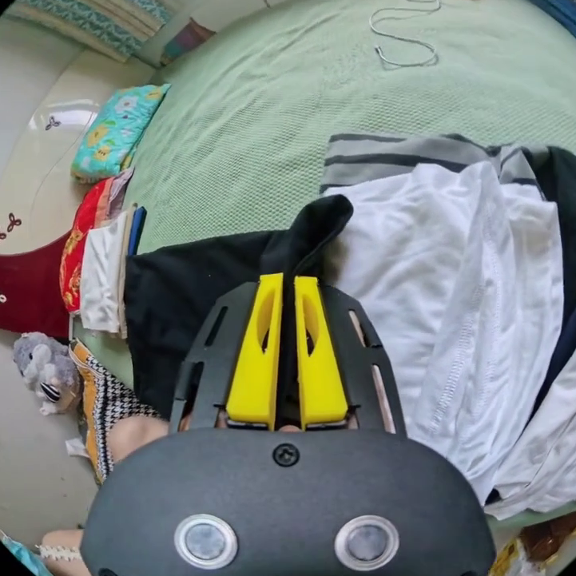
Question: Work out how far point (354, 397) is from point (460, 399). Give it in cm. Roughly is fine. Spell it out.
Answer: thirteen centimetres

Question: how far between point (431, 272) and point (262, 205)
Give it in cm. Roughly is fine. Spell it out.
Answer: twenty-four centimetres

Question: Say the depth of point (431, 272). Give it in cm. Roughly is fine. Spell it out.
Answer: fourteen centimetres

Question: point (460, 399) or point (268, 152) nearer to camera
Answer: point (460, 399)

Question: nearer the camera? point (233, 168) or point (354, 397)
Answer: point (354, 397)

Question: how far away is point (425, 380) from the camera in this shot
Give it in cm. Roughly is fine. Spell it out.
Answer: fourteen centimetres

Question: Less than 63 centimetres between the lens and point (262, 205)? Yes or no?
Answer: yes

